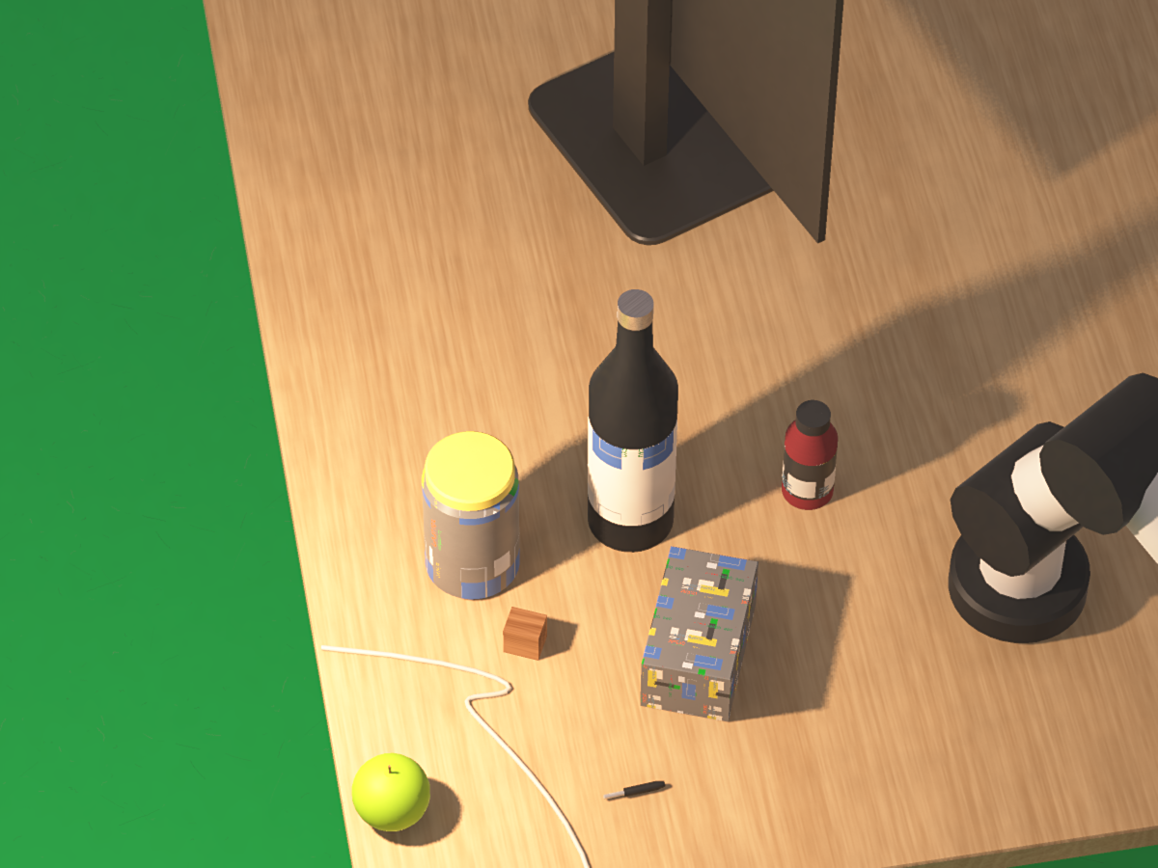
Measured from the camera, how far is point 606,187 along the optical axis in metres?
4.053

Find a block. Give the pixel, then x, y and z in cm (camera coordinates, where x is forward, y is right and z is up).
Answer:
(525,633), at (372.5, -4.6, -17.0)

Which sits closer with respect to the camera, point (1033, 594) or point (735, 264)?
point (1033, 594)

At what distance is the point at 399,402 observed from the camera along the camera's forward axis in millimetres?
3913

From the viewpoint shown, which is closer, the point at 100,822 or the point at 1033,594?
the point at 1033,594

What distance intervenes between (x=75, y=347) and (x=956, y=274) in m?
1.423

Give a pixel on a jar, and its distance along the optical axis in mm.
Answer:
(471, 515), 3683 mm

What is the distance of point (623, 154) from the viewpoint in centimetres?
407.7

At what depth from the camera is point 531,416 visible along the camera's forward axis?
153.74 inches

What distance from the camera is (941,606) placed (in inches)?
148.93

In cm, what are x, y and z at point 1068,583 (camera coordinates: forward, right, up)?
(375.5, 42.1, -12.9)

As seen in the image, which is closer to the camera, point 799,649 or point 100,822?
point 799,649

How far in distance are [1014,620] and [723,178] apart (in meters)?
0.566

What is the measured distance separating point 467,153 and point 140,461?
1019mm

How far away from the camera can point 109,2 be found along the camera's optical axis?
5406 millimetres

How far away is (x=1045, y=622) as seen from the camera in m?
3.735

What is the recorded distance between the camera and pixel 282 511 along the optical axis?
16.207ft

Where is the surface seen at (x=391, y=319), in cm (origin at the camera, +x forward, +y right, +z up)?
(397.0, -17.1, 10.4)

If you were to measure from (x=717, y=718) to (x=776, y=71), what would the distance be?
1.840 feet
